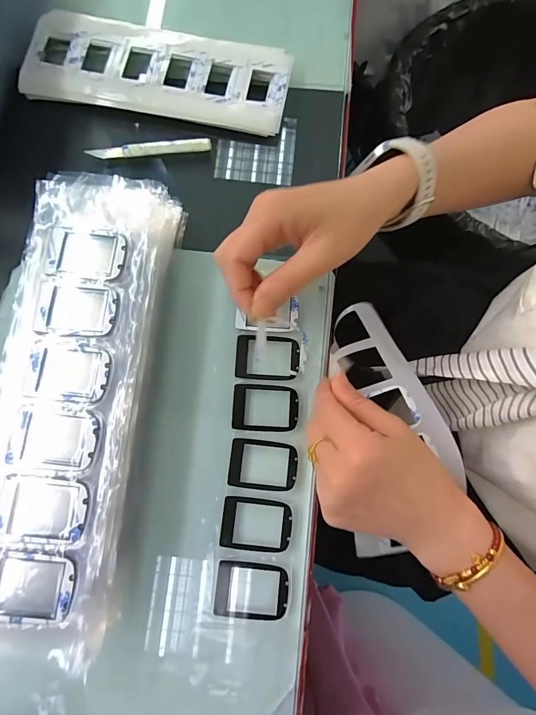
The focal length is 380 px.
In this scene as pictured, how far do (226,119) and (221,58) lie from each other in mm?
63

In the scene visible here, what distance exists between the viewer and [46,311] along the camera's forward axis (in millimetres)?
249

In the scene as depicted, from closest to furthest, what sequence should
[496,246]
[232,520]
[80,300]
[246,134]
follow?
[80,300], [232,520], [246,134], [496,246]

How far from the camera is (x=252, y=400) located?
0.297 meters

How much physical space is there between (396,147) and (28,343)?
0.918 feet

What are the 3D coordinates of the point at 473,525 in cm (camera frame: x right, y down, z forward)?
(12.9, 10.6, 23.6)

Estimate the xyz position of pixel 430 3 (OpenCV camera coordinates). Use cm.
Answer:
(31.8, -69.2, 73.7)

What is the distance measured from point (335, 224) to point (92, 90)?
0.910 feet

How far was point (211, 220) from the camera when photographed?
40.3 centimetres

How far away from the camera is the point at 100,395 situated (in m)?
0.238

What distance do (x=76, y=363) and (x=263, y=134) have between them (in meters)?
0.261

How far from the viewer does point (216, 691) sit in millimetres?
258

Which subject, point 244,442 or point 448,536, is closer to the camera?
point 448,536

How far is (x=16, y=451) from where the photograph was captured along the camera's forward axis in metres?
0.228

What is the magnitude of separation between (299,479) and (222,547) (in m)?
0.074

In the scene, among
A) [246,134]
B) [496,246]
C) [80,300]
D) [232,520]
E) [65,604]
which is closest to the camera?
[65,604]

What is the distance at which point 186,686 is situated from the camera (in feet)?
0.848

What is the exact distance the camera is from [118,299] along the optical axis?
0.825ft

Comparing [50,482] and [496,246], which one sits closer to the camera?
[50,482]

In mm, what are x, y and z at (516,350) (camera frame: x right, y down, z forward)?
(165, -5, 250)

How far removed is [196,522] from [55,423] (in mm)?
120

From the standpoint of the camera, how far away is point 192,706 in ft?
0.842

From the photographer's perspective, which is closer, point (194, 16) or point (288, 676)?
point (288, 676)
